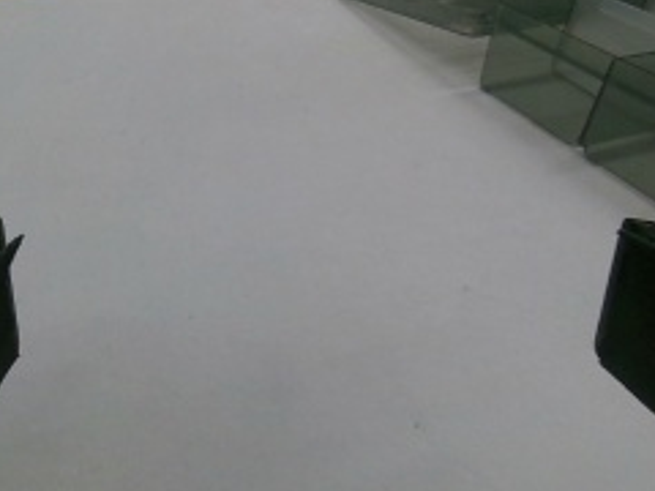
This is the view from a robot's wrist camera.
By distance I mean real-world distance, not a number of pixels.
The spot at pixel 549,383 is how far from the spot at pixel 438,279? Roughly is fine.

4cm

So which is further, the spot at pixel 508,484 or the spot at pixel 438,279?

The spot at pixel 438,279

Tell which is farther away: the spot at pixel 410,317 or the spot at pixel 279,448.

The spot at pixel 410,317

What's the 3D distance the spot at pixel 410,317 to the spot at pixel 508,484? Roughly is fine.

5cm

